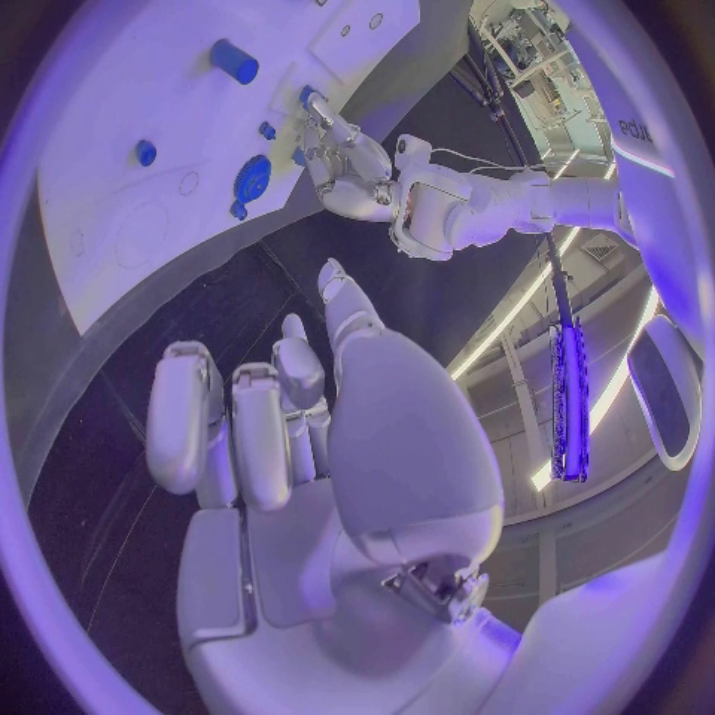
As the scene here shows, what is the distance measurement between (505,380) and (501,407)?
0.319 metres

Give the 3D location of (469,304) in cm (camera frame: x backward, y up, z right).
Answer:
(-118.0, 28.2, 79.0)

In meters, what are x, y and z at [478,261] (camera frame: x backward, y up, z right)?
(-1.064, 0.487, 0.808)

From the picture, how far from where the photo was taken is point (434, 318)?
1.230 meters

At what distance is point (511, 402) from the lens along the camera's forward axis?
2.249 meters

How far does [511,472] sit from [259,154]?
3.265 meters

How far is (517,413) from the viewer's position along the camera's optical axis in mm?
2211

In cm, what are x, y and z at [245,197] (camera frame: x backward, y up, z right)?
(-21.8, 17.5, -14.4)

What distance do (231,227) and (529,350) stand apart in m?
3.483

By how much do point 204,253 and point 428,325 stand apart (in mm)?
1247

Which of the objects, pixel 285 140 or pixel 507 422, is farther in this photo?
pixel 507 422

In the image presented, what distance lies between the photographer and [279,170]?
0.858ft

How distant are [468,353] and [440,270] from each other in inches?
63.77

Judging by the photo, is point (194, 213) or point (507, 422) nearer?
point (194, 213)

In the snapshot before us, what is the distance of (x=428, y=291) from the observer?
45.72 inches

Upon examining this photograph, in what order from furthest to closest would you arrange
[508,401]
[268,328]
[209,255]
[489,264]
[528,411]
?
[508,401]
[528,411]
[489,264]
[268,328]
[209,255]

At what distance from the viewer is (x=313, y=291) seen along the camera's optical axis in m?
0.962

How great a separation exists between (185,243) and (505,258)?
1560 mm

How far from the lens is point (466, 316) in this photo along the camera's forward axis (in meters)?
1.213

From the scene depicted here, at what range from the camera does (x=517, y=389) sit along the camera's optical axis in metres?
1.919

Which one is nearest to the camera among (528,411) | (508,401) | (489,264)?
(489,264)

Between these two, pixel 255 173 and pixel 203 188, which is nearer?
pixel 203 188

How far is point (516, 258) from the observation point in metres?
1.034
